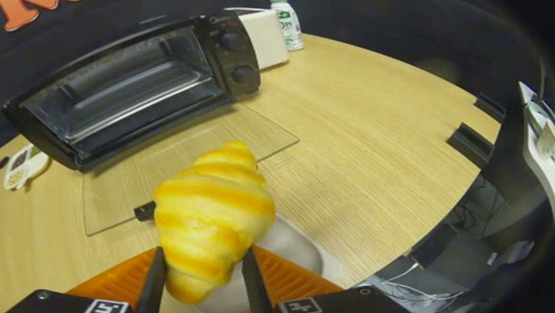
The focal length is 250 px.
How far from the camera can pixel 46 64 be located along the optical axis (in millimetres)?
492

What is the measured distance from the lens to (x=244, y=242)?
5.01 inches

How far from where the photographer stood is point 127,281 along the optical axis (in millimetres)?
83

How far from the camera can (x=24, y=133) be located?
0.201m

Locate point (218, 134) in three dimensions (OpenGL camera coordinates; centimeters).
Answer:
(-8.2, 3.6, -34.4)

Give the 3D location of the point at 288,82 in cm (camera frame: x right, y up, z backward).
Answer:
(2.5, 14.7, -42.4)

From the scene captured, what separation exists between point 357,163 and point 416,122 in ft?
0.456

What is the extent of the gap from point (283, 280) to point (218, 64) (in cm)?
30.1

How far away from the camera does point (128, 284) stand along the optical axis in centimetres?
8.1

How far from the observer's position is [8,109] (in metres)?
0.170

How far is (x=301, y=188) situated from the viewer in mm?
269

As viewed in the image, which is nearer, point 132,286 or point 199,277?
point 132,286

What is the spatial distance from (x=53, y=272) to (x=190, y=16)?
422 millimetres

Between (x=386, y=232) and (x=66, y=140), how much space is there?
1.414ft

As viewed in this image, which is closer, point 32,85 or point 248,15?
point 32,85

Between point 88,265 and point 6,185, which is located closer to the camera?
point 88,265

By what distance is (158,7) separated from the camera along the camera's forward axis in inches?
24.02
